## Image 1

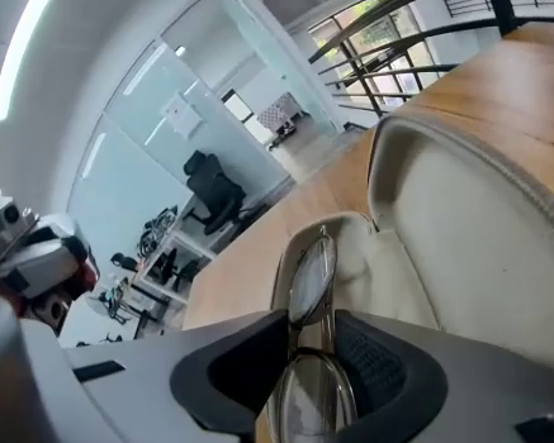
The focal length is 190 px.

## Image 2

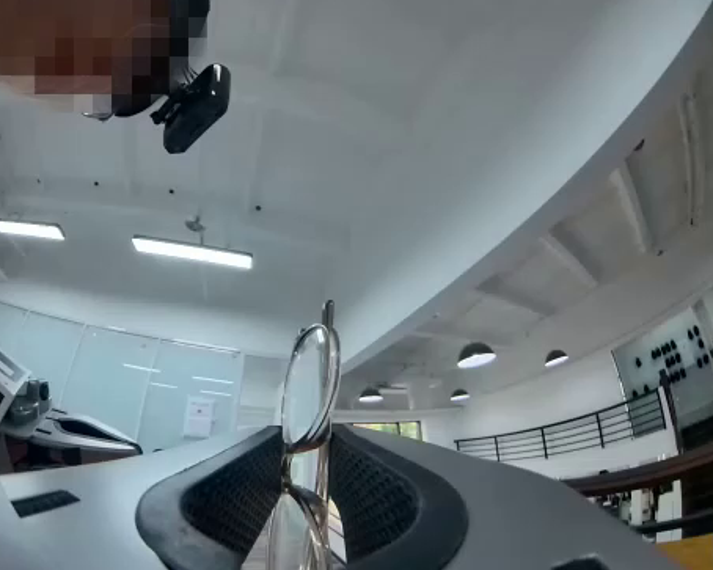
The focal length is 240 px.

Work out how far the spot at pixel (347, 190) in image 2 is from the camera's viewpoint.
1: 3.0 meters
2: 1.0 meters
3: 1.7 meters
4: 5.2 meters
1
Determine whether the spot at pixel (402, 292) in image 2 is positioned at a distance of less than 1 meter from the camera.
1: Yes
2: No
2
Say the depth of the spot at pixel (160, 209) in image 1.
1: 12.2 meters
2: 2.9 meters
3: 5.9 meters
2
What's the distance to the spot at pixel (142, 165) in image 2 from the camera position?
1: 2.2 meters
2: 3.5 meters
1
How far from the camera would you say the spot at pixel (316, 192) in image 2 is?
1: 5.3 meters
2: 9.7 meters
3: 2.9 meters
3
